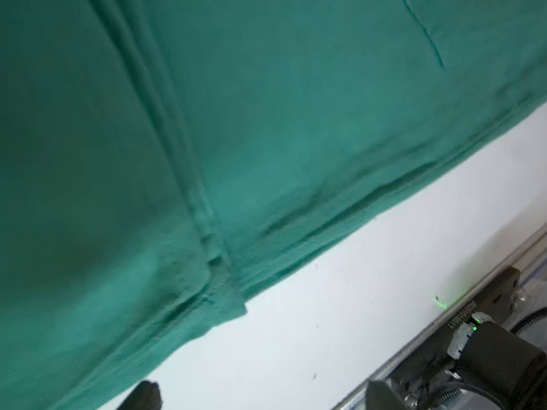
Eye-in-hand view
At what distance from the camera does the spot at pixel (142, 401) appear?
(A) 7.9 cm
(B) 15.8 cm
(A) 7.9 cm
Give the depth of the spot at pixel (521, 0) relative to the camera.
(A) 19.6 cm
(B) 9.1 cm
(A) 19.6 cm
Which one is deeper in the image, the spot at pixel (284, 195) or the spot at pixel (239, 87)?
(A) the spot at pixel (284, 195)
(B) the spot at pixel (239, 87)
(A) the spot at pixel (284, 195)
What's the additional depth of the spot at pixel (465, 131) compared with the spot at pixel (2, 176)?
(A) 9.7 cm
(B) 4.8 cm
(A) 9.7 cm
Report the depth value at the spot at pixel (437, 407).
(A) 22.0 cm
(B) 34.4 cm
(B) 34.4 cm
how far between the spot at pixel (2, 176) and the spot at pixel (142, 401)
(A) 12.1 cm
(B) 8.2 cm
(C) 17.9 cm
(B) 8.2 cm
